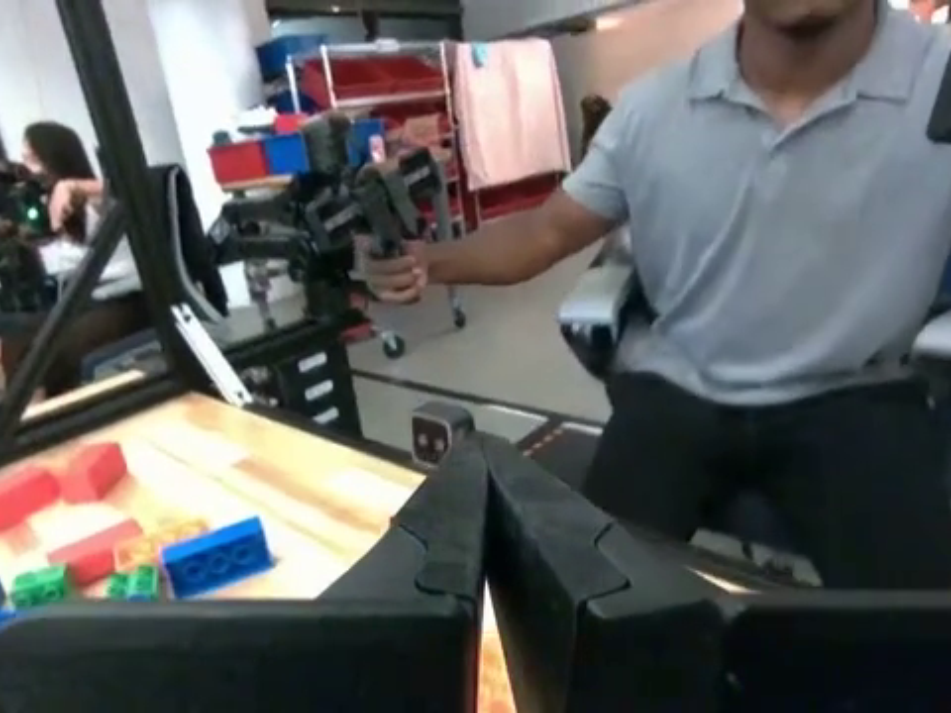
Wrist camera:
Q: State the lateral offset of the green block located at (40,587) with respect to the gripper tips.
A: Left: 24.1 centimetres
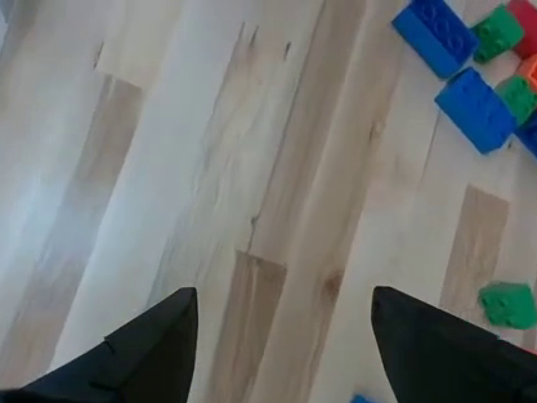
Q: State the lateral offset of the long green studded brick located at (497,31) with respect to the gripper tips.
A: Right: 19.0 centimetres
